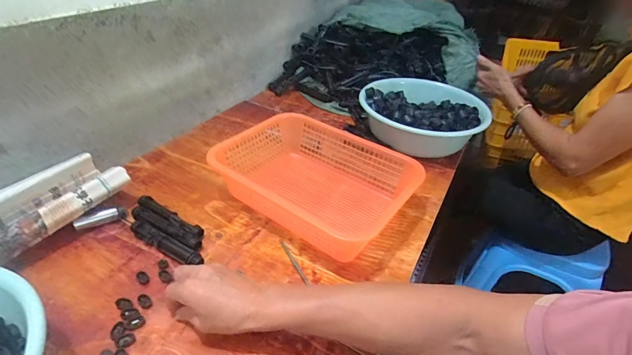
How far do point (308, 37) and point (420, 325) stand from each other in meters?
0.977

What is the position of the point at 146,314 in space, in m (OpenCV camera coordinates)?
(-0.225, 0.182, 0.457)

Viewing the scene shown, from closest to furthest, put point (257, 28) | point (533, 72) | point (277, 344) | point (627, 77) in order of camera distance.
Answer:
1. point (277, 344)
2. point (627, 77)
3. point (533, 72)
4. point (257, 28)

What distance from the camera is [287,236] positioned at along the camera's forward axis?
58.6 centimetres

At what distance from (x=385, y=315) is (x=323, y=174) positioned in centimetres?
39.6

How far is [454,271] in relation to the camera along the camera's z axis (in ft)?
3.676

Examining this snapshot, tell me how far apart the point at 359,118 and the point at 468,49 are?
44.7 cm

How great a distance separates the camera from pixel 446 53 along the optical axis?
1085 millimetres

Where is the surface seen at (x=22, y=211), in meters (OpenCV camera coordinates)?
(-0.478, 0.055, 0.560)

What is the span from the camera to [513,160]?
1.167 meters

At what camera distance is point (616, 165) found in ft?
2.300

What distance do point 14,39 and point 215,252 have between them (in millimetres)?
424

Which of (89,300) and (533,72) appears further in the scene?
(533,72)

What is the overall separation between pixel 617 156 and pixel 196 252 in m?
0.817

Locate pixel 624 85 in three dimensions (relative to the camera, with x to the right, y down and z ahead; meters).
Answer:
(0.593, -0.176, 0.661)

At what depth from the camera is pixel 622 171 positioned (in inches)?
27.91

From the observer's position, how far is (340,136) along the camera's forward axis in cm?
70.1

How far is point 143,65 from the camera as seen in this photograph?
0.684 metres

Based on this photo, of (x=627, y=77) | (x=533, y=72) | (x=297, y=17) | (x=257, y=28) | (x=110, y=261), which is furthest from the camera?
(x=297, y=17)

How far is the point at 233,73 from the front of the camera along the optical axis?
0.912 meters

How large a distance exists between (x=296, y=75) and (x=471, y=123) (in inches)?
21.32

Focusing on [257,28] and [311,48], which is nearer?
[257,28]

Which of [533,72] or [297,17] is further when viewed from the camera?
[297,17]
